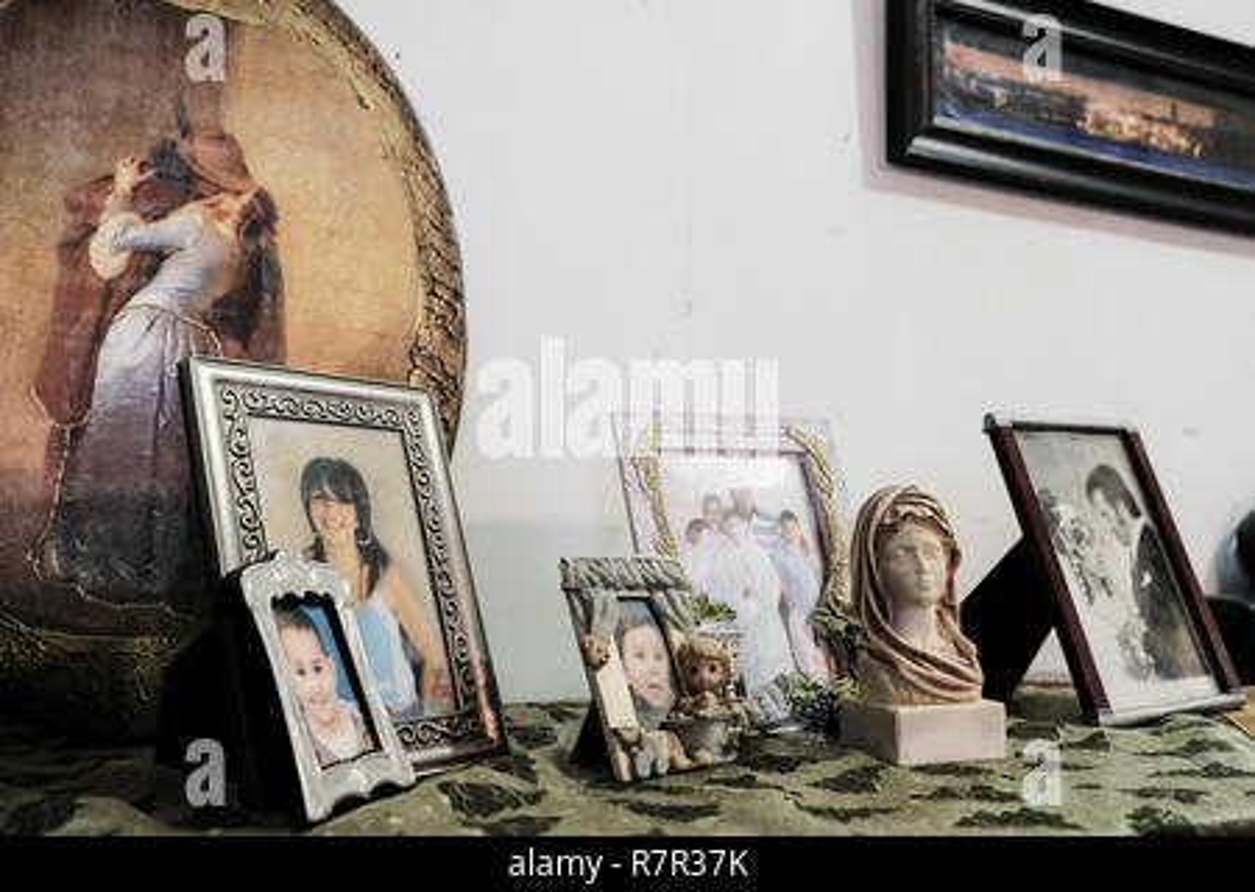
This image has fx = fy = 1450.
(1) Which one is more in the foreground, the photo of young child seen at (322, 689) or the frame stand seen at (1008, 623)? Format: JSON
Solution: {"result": "photo of young child"}
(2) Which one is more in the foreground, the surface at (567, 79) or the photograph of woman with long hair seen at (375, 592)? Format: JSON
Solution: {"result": "photograph of woman with long hair seen at (375, 592)"}
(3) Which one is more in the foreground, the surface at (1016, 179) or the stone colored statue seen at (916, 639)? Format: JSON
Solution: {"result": "stone colored statue seen at (916, 639)"}
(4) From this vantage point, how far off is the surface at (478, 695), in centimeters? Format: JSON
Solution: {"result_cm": 76.0}
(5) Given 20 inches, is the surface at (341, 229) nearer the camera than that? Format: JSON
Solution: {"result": false}
